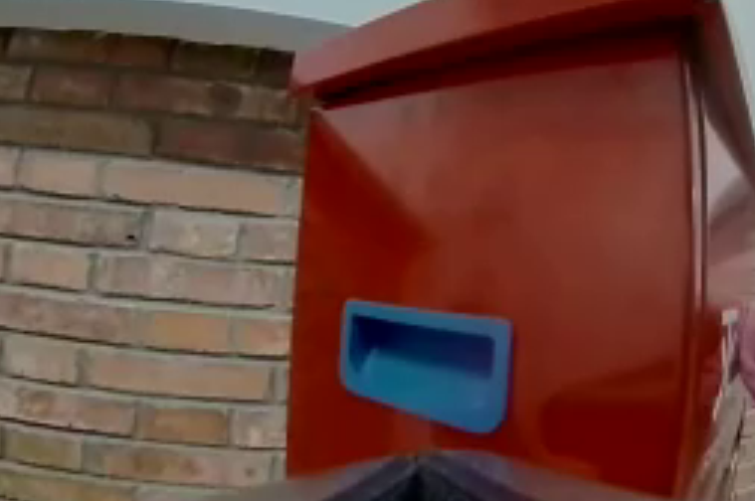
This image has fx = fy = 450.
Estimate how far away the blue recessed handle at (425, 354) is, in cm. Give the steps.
Real span ~ 3.8 cm
Edges: (418, 415), (431, 311)
Span in the image = sqrt((431 - 418)**2 + (415 - 311)**2) = 105 px
Depth = focal length * real span / span in the image = 450 * 3.8 / 105 = 16.3 cm
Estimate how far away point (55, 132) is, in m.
0.480
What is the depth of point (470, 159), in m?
0.153
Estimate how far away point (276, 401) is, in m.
0.537
